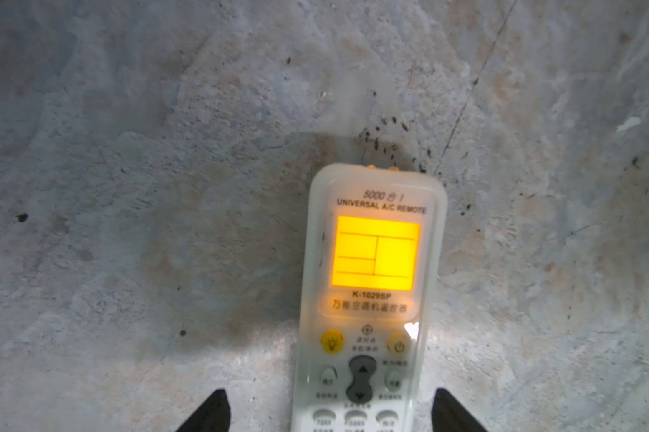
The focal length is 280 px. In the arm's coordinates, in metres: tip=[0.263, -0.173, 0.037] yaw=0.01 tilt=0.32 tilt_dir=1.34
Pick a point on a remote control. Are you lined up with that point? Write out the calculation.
Remote control: pixel (377, 211)
Going straight down, the gripper lands at: (325, 375)
Gap right in the picture ≈ 0.019 m
Gap up in the picture ≈ 0.060 m
Picture right, in the arm's axes = (cos(yaw), sin(yaw)) = (cos(0.01), sin(0.01)) = (1.000, 0.010)
Picture up, in the arm's axes = (-sin(yaw), cos(yaw)) = (-0.010, 1.000)
Move = gap right · picture right + gap up · picture up = 0.019 · (1.000, 0.010) + 0.060 · (-0.010, 1.000) = (0.018, 0.060) m
Target = tip + move = (0.263, -0.173) + (0.018, 0.060) = (0.281, -0.113) m
Distance to move = √(0.018² + 0.060²) = 0.063 m
Lined up (within 0.02 m)? 0.063 ≥ 0.02, so no
